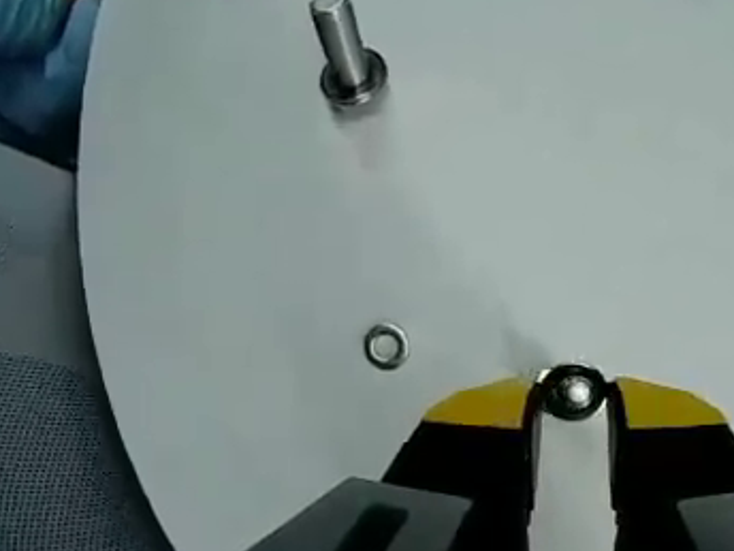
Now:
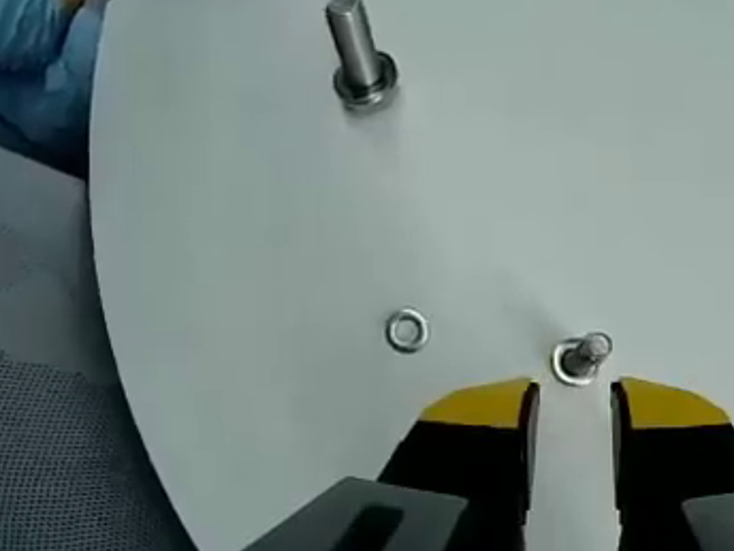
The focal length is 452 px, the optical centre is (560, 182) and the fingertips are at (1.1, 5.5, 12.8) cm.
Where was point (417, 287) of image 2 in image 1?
[399, 299]
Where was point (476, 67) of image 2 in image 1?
[469, 67]
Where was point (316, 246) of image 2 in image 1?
[298, 253]
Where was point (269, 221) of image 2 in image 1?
[252, 224]
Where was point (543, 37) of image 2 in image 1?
[541, 37]
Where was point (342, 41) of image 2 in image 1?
[328, 38]
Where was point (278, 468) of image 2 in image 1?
[258, 480]
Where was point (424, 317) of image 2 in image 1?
[405, 333]
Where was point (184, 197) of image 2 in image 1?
[170, 196]
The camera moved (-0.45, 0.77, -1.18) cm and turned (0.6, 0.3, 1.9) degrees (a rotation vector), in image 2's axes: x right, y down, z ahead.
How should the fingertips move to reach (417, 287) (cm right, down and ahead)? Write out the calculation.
Same point in image 1: (399, 299)
Lens distortion: too large to triangulate
Depth ≈ 18.9 cm
Right of the camera ≈ -6.3 cm
Down from the camera ≈ 4.6 cm
Offset = (right, down, depth) - fingertips = (-6.3, 4.6, 18.9) - (1.1, 5.5, 12.8) = (-7.4, -0.9, 6.1) cm
Between the fingers? no
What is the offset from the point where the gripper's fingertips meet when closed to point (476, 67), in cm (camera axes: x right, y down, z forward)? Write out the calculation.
Same point in image 1: (469, 67)
Lens distortion: small
Corrected for the turn = (469, 67) rotated by (-0.6, -0.3, -1.9) degrees = (463, 75)
Disparity in x = 463 - 476 = -13 px
Pixels from centre = 463 - 560 = -97 px
Depth = (focal length × move right - pixels from centre × move ahead) / disparity = (452 × (-0.45) - (-97) × (-1.18)) / (-13) = (-203.4 - 114.46) / (-13) = -317.86 / (-13) = 24.5 cm
Right of the camera ≈ -4.7 cm
Down from the camera ≈ -6.4 cm
Offset = (right, down, depth) - fingertips = (-4.7, -6.4, 24.5) - (1.1, 5.5, 12.8) = (-5.8, -11.9, 11.7) cm
Between the fingers? no
